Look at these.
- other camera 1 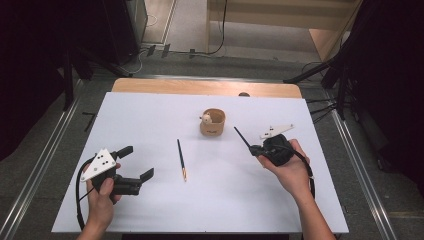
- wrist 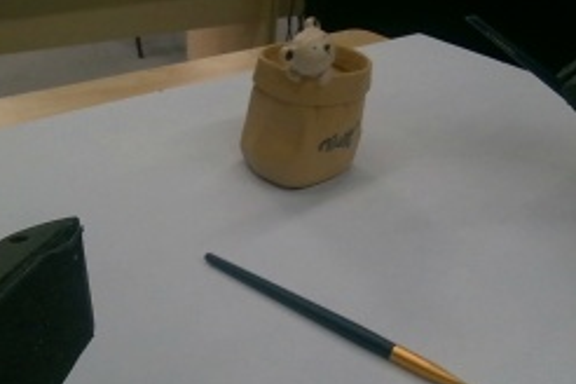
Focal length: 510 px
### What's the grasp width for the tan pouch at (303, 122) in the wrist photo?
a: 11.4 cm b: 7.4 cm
b

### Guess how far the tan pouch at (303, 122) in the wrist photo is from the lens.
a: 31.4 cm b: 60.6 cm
a

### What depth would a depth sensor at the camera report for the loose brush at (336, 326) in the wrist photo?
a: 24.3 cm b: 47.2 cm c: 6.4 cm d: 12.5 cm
a

